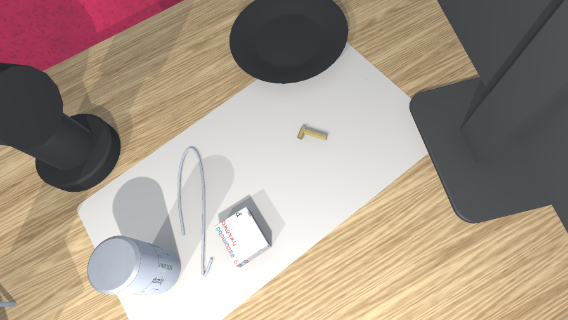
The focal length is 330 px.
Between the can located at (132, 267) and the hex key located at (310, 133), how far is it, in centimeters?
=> Around 31.9 cm, point to point.
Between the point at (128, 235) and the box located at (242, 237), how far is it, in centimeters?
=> Around 19.5 cm, point to point.
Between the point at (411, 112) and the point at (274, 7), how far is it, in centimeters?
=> Around 33.5 cm, point to point.
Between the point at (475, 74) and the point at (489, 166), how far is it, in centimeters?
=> Around 16.8 cm, point to point.
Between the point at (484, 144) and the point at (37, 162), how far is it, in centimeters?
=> Around 69.5 cm, point to point.
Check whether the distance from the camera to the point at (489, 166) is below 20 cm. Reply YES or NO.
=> NO
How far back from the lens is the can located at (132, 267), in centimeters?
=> 38.3 cm, roughly.
